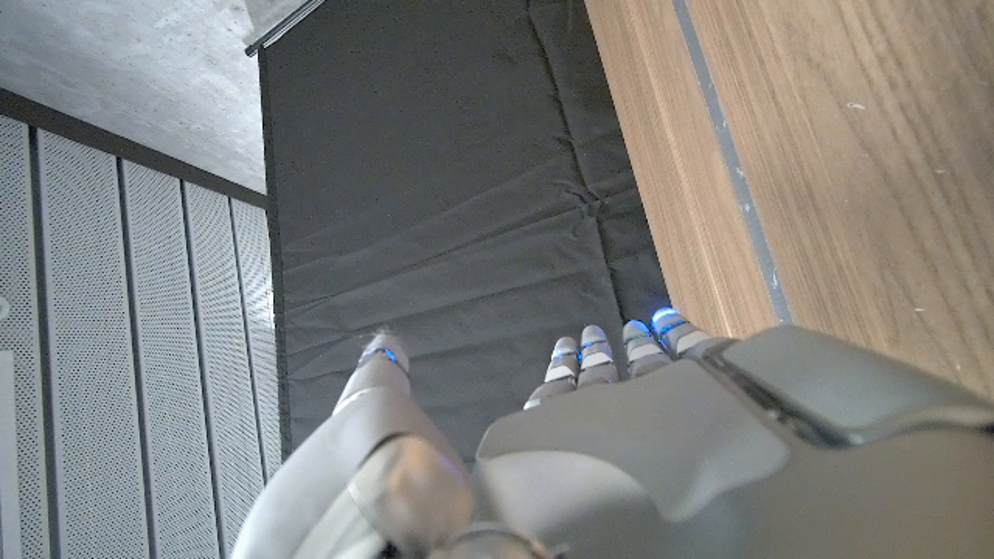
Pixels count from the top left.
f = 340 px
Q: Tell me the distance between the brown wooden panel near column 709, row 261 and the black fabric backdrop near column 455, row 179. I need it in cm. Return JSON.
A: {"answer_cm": 53.3}
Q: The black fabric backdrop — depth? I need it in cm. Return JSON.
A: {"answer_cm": 72.7}
